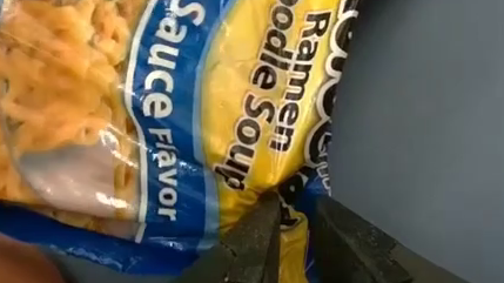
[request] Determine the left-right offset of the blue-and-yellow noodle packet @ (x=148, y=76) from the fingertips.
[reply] Left: 3.8 cm.
